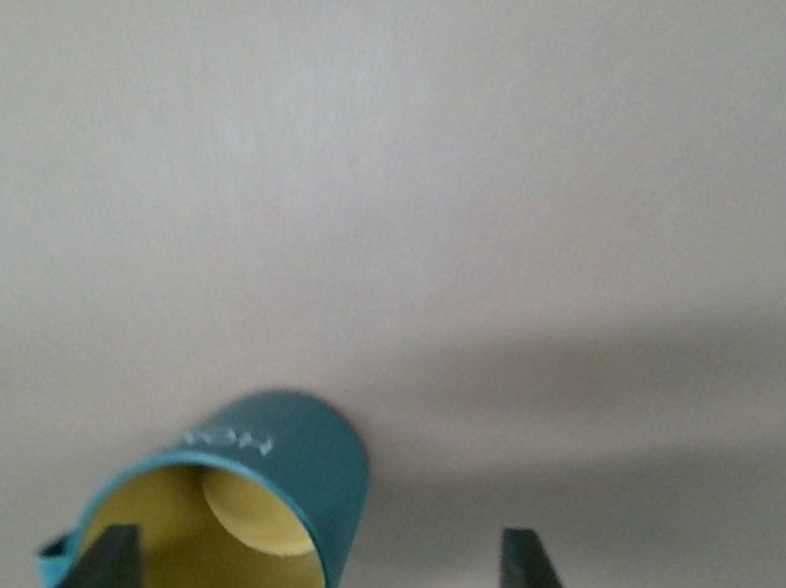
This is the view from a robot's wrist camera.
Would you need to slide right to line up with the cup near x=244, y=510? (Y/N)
N
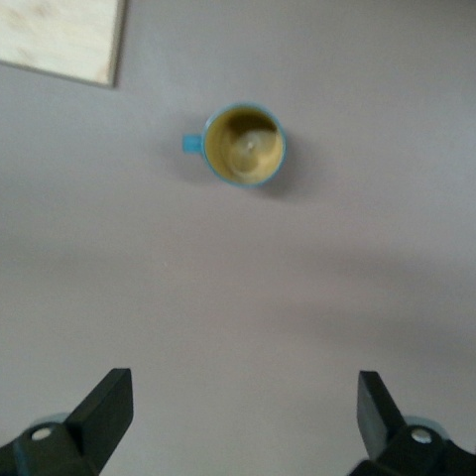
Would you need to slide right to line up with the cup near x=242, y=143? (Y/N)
N
